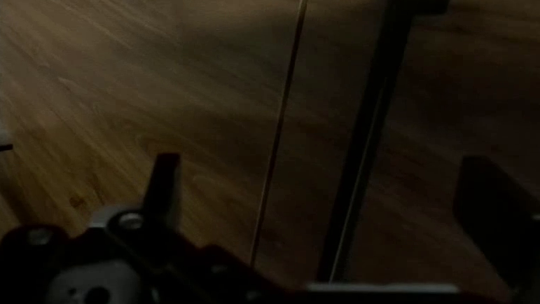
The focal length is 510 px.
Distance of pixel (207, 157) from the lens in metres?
about 0.38 m
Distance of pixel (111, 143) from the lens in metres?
about 0.49 m
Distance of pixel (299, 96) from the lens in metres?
about 0.30 m
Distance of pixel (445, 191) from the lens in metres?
about 0.25 m
